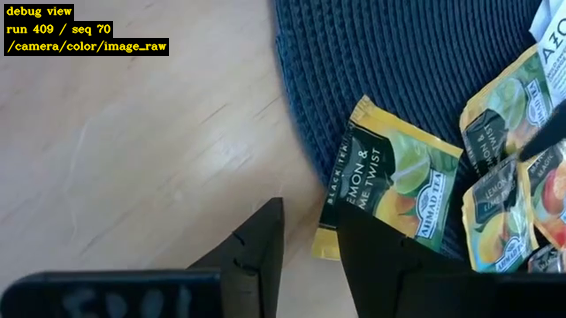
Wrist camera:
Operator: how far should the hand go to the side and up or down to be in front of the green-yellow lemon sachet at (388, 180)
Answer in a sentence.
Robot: Go 1.3 inches to the right and 0.3 inches up.
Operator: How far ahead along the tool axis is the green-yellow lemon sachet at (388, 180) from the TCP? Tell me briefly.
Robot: Estimated 0.6 inches.
